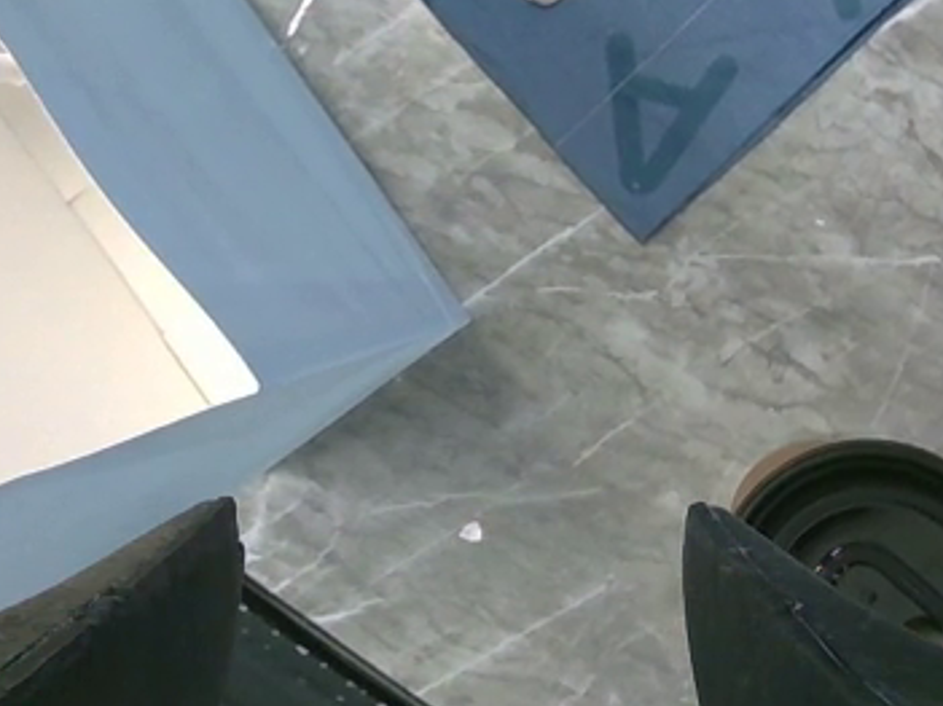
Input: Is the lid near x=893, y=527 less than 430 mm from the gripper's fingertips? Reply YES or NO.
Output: YES.
